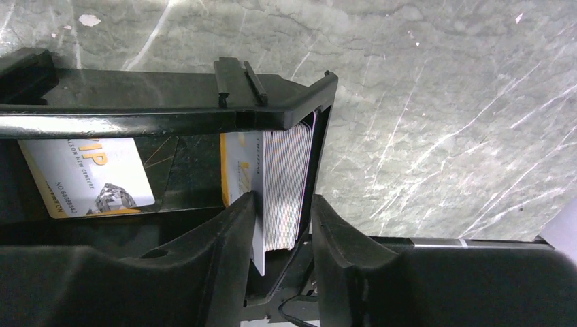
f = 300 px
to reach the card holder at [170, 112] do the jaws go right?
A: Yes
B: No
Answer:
B
